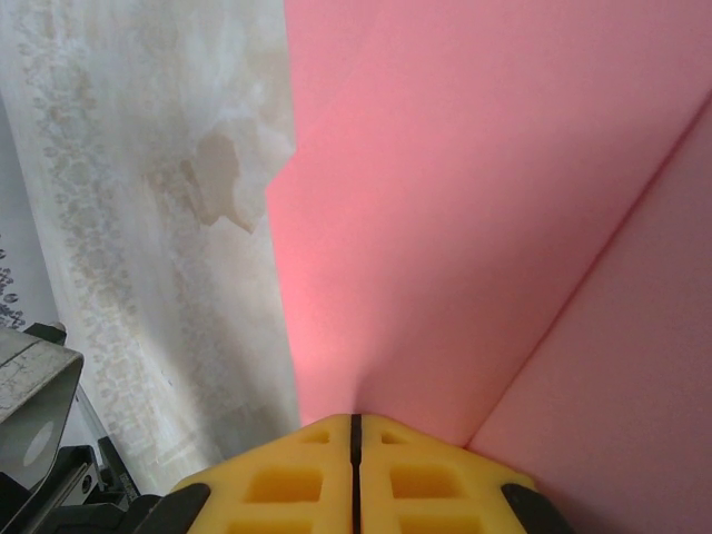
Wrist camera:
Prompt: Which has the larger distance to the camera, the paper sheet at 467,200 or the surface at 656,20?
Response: The paper sheet at 467,200.

